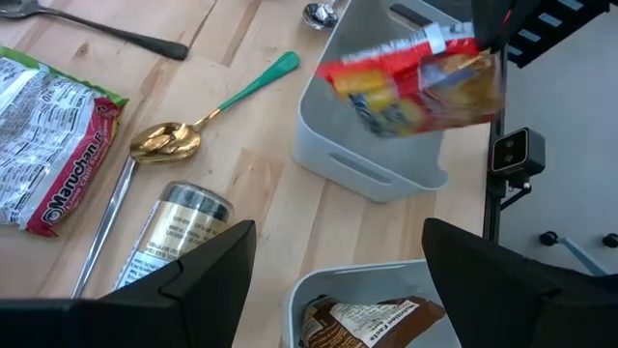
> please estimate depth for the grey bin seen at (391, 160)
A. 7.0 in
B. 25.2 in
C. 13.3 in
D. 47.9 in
C
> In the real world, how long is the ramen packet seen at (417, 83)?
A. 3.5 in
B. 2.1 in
A
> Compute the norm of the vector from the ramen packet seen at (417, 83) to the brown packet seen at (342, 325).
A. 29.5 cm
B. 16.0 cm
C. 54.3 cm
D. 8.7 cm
B
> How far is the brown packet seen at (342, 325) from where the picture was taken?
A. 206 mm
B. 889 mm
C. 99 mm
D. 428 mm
A
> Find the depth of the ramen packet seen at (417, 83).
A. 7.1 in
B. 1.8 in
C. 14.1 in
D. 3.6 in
A
